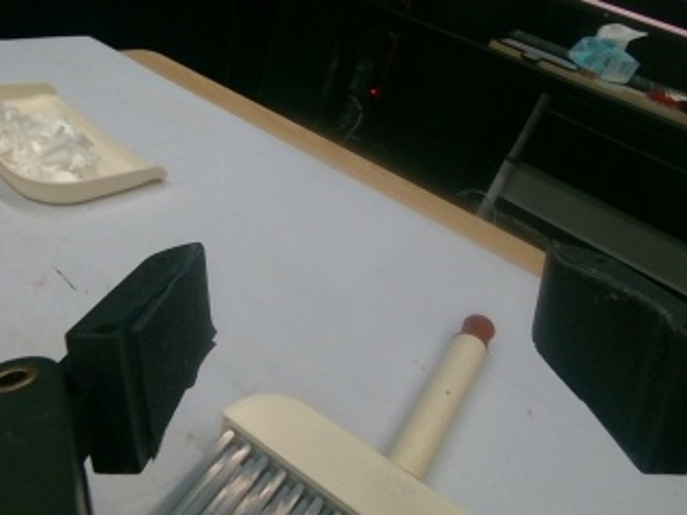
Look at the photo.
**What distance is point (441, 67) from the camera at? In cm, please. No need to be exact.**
173 cm

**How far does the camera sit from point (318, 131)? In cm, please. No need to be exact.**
178 cm

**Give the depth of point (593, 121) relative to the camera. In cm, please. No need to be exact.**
144 cm

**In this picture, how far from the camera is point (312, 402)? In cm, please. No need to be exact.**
25 cm

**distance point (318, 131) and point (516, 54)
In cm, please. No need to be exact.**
86 cm

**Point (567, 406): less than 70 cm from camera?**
yes

